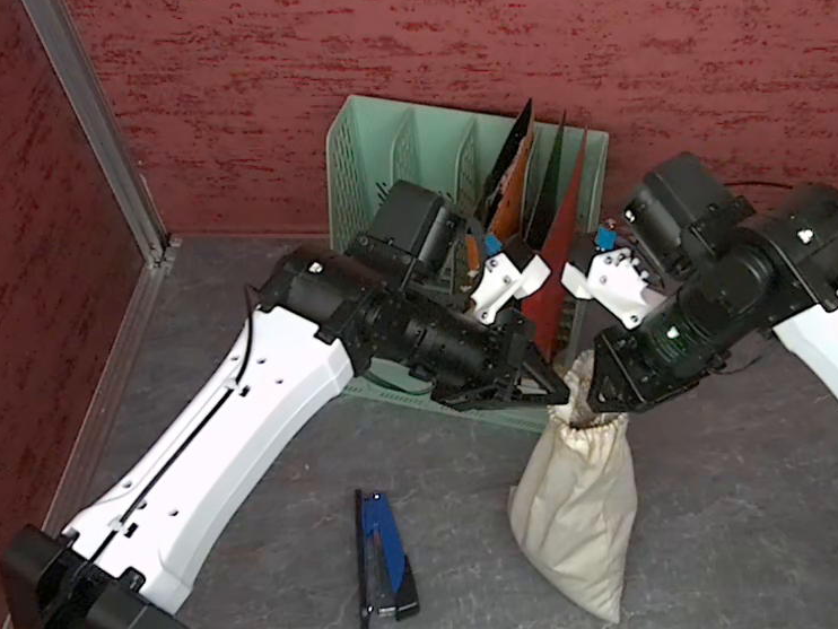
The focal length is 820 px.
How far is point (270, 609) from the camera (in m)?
0.884
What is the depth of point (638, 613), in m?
0.884
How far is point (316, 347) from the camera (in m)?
0.503
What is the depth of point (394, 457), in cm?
100.4
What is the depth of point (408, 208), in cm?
58.6
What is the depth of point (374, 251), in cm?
58.8
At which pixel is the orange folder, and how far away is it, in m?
(513, 186), 0.862 m
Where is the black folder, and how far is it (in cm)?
(494, 190), 85.1 cm
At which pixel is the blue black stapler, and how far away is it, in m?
(386, 586), 0.872 m
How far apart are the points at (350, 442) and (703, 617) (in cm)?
45.9
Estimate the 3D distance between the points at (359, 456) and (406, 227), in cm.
49.7
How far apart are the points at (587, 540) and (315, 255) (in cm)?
42.1
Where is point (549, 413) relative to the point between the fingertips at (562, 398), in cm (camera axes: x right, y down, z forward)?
-1.3, 1.1, -1.8
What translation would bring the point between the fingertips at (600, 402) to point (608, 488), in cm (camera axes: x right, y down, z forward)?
1.4, 8.6, 5.7
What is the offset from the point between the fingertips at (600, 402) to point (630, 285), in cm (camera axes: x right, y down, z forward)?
1.7, -9.9, -6.3
